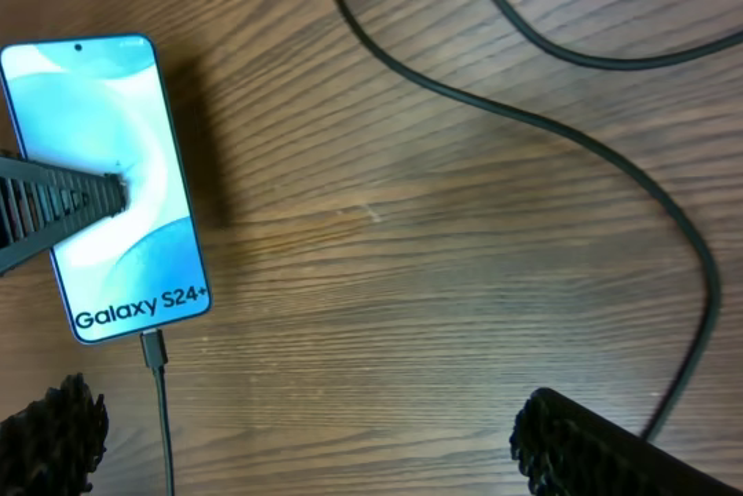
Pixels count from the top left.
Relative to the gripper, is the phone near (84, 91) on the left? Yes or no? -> yes
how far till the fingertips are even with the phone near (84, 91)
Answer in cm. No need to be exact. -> around 17 cm
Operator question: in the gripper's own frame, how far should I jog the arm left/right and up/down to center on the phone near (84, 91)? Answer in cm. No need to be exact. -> left by 12 cm, up by 5 cm
